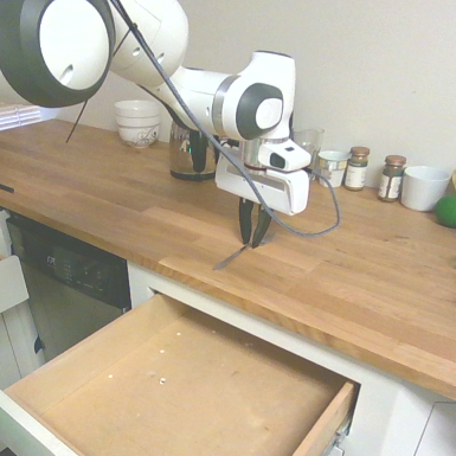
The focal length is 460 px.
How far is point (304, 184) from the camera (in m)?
0.796
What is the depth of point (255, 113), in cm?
68.9
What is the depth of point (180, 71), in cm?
71.7
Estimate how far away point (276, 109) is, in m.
0.720
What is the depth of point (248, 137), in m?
0.721
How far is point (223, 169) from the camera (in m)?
0.900
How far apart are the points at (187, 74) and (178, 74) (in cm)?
2.8
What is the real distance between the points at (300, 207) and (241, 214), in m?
0.141
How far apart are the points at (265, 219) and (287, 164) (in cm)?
13.0
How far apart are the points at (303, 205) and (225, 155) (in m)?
0.184
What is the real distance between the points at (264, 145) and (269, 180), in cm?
6.7
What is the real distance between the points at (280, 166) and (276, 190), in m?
0.051
